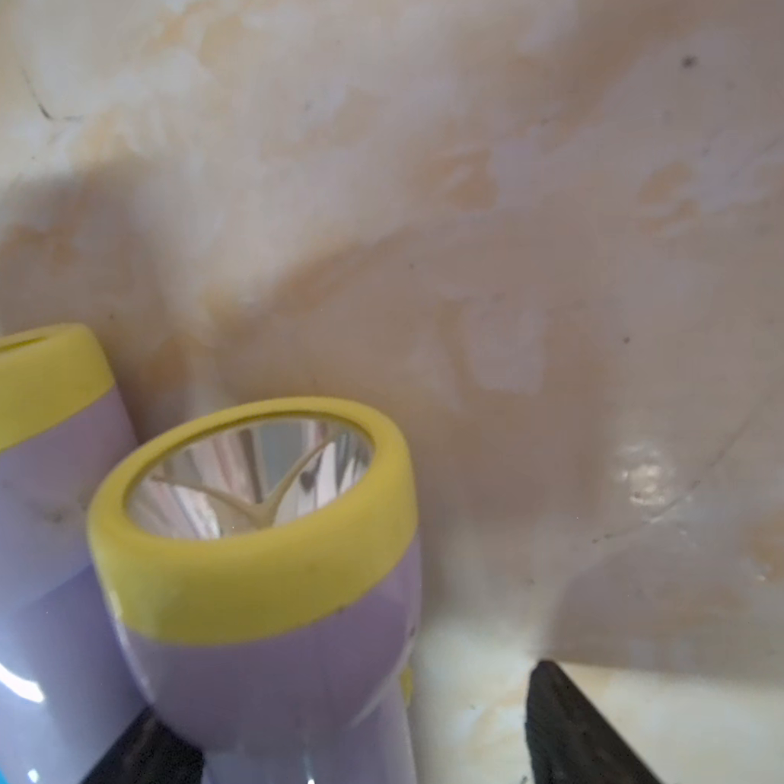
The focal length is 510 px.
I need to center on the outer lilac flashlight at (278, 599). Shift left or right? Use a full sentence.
Compared with the jaws, the outer lilac flashlight is off to the left.
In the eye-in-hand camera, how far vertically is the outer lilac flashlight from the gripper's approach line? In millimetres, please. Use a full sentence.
On the wrist cam picture, the outer lilac flashlight is away from where the fingers aim, vertically, by 43 millimetres up.
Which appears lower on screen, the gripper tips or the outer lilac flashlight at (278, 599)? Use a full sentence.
In the camera image, the gripper tips appear lower than the outer lilac flashlight at (278, 599).
